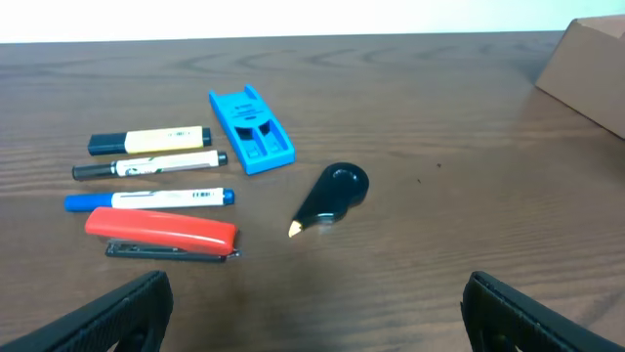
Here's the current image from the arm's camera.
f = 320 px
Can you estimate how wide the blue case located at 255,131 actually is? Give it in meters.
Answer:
~0.054 m.
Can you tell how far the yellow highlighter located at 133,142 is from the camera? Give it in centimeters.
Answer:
~31.8 cm.
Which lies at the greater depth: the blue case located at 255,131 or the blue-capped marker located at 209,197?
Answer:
The blue case.
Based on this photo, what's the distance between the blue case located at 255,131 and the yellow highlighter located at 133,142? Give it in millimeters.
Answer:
~123 mm.
